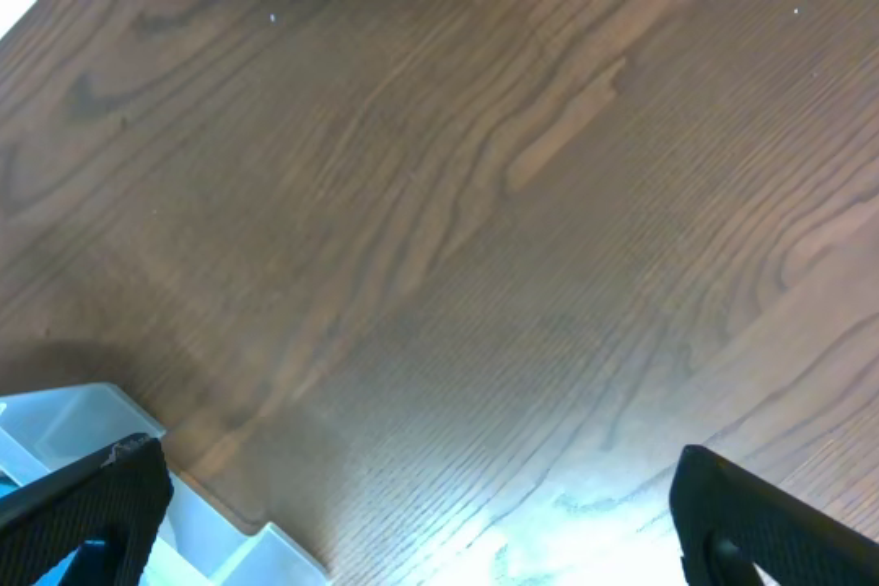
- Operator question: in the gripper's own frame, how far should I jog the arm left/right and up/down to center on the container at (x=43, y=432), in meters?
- left 0.219m; down 0.133m
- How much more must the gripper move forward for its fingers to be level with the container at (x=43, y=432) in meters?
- 0.173m
